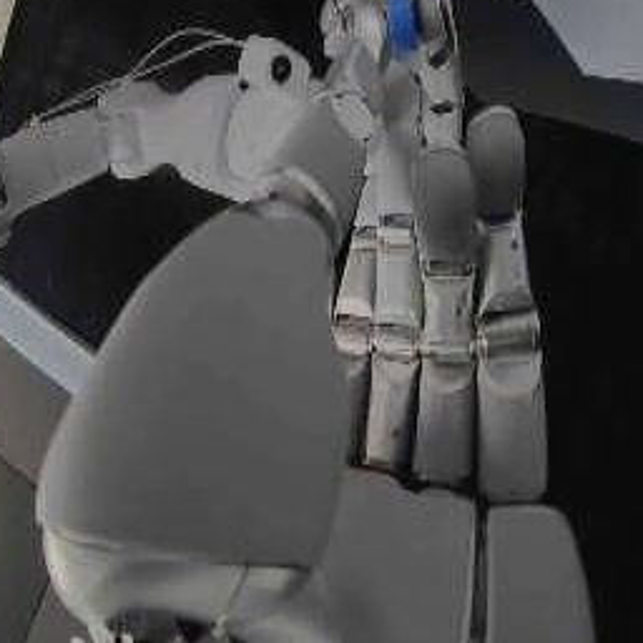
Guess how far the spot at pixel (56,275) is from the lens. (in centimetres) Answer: 139.2 cm
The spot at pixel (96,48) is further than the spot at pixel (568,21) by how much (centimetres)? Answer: 84.1 cm
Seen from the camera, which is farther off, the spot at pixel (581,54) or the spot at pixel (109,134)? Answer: the spot at pixel (109,134)
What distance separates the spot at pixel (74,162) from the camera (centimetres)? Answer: 36.1 cm
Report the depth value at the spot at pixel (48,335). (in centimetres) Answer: 144.0 cm
